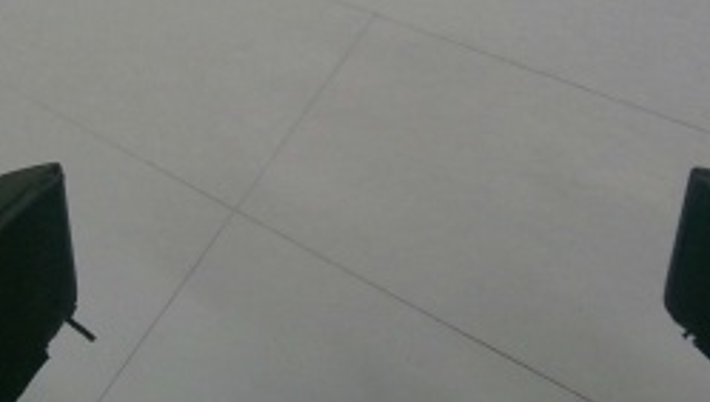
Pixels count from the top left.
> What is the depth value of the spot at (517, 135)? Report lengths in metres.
0.205 m.
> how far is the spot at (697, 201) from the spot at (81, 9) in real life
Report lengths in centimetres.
24.0 cm.
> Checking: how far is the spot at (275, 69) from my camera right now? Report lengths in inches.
8.8 in.
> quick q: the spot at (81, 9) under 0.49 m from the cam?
Yes.
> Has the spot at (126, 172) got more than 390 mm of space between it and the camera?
No.
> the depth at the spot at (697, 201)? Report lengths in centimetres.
9.1 cm.
